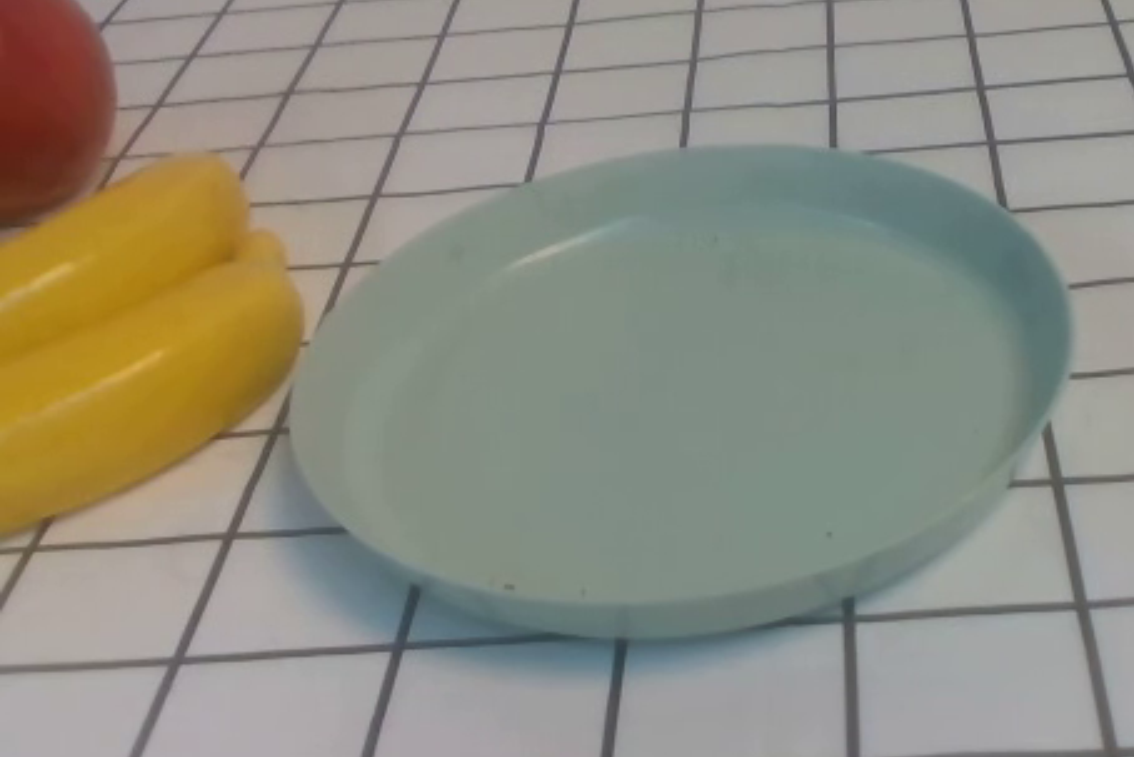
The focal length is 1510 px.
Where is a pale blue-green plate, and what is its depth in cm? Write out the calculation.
Location: (668, 393)
Edge pixels: (294, 436), (1066, 350)
Apparent span = sqrt((1066 - 294)^2 + (436 - 350)^2) = 777 px
Physical span ≈ 18.7 cm
Depth = focal length * physical span / apparent span = 1510 * 18.7 / 777 = 36.3 cm
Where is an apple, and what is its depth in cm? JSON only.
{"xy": [58, 86], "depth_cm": 42.0}
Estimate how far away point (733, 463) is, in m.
0.361
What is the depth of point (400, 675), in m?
0.322
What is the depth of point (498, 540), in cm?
34.8
